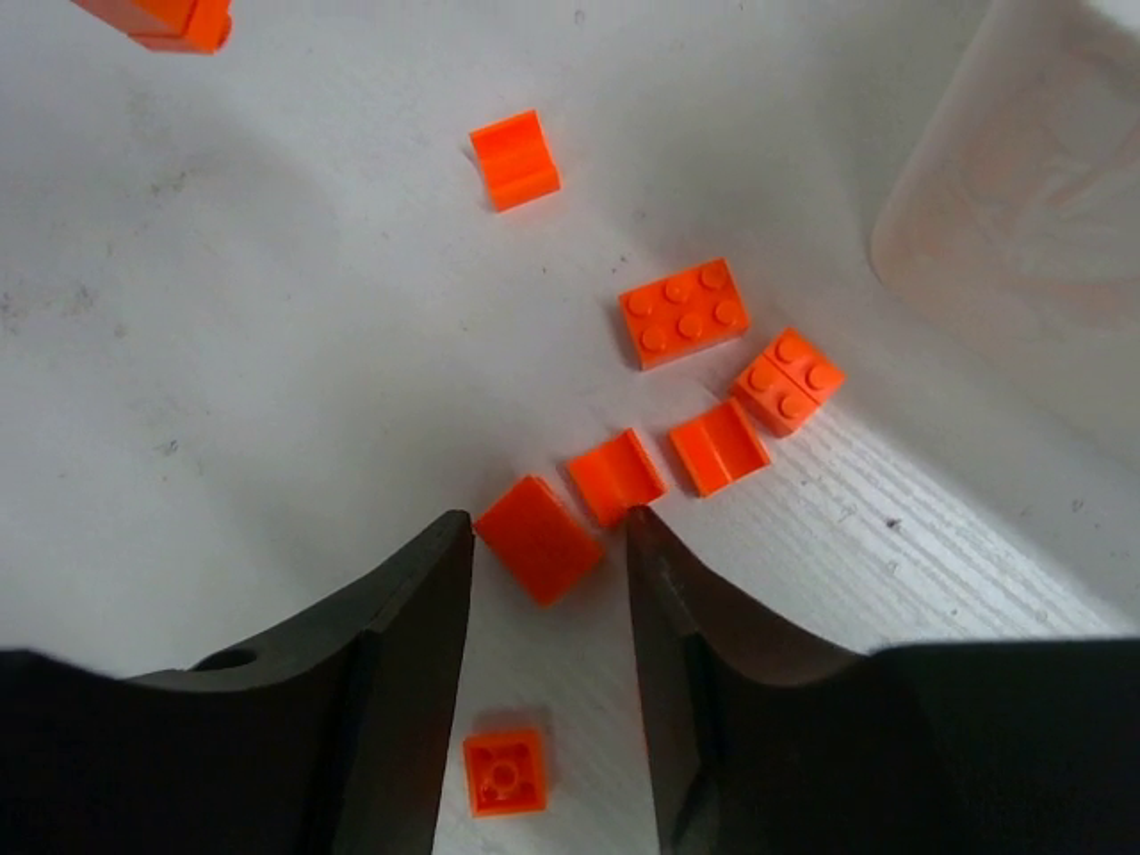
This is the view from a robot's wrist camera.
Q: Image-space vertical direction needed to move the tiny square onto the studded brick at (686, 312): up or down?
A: up
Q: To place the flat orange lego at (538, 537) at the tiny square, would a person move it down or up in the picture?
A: down
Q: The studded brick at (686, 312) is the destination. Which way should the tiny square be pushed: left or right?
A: right
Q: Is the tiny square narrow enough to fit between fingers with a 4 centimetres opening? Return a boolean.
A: true
